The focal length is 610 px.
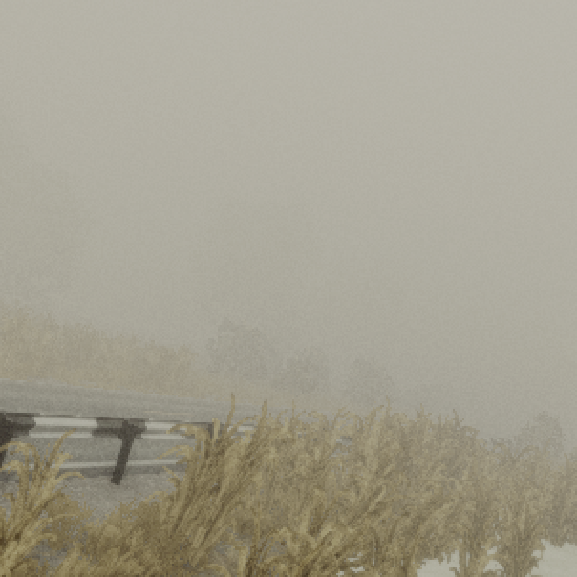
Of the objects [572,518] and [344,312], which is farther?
[344,312]

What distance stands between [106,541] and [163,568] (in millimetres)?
663

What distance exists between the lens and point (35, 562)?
612 cm

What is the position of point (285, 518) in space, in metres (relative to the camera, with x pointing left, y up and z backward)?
(-0.05, -3.42, -9.40)

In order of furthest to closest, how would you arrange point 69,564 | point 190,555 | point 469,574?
1. point 469,574
2. point 190,555
3. point 69,564

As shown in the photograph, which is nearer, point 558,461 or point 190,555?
point 190,555

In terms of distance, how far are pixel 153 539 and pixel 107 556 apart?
3.26 ft

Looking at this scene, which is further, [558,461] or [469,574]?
[558,461]

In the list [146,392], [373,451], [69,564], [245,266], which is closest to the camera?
[69,564]

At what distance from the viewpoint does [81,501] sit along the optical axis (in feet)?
29.3

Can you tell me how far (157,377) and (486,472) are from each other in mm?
14070

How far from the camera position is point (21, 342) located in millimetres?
21152

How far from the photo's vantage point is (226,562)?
25.9 ft

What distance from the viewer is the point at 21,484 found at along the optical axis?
631cm

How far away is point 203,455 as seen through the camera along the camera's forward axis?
7424 millimetres

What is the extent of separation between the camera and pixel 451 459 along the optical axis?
15241 millimetres

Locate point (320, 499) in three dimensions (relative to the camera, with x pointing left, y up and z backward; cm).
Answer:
(-42, -241, -713)
